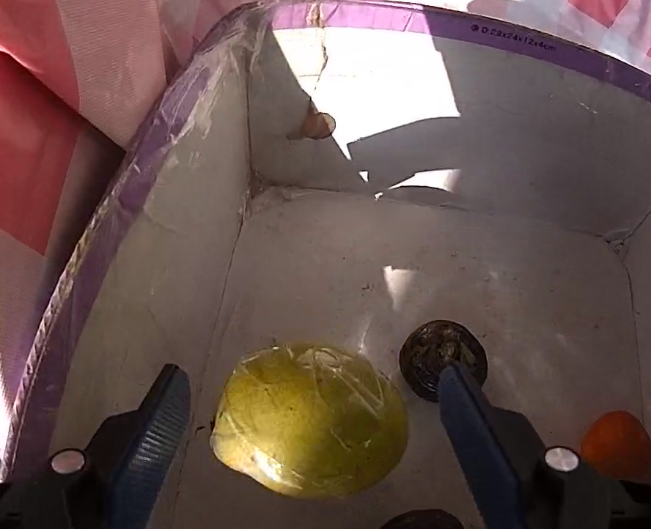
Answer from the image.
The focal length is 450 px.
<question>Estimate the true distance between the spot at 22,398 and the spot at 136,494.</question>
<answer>1.4 in</answer>
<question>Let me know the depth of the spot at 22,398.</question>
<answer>3.3 in</answer>
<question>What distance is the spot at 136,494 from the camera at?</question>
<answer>3.0 in</answer>
